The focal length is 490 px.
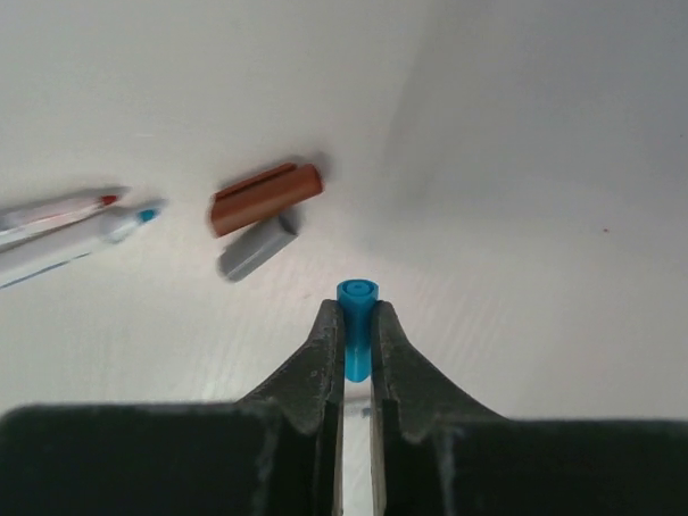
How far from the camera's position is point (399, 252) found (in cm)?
18.6

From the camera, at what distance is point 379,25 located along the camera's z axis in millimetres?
154

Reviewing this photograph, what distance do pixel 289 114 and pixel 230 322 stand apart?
0.288ft

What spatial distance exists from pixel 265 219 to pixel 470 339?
0.312 feet

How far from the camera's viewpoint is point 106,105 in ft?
0.557

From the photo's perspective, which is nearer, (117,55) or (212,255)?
(117,55)

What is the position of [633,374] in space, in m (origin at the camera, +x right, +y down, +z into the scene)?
(0.123, 0.050, 0.202)

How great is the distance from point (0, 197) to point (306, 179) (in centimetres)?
11.6

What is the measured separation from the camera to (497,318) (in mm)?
195

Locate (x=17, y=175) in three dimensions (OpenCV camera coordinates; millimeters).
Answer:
(-119, -30, 182)

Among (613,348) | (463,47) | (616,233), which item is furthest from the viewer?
(613,348)

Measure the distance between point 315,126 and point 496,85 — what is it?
62mm

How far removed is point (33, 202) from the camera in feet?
0.611

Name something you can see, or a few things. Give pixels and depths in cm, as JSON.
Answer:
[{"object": "grey cap", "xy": [258, 248], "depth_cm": 18.0}, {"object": "dark red cap", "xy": [267, 198], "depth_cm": 17.2}, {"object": "small blue cap", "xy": [356, 310], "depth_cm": 13.1}]

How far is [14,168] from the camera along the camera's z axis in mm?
181

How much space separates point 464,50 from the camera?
0.155m

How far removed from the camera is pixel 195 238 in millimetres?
188

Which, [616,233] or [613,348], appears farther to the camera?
[613,348]
